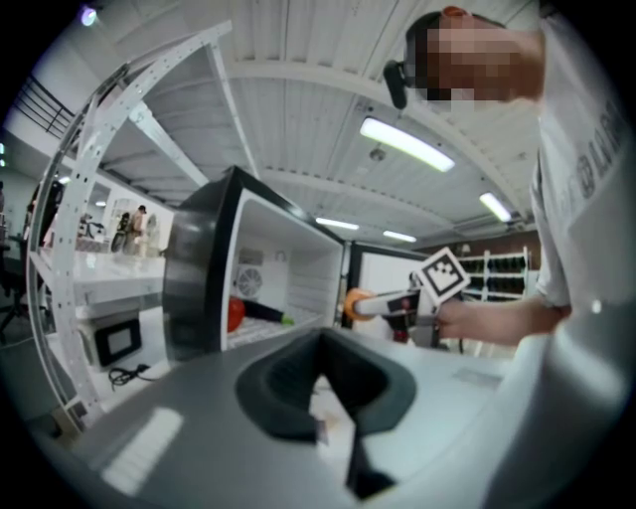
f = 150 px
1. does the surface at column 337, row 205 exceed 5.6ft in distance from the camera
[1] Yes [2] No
[1]
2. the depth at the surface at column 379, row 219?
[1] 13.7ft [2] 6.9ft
[1]
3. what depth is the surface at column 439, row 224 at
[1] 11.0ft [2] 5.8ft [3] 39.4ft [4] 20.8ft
[1]
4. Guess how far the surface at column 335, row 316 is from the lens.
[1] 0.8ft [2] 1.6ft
[2]
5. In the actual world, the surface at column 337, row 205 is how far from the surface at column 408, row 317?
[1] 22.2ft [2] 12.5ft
[2]
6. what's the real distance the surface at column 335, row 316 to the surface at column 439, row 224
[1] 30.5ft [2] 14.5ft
[2]
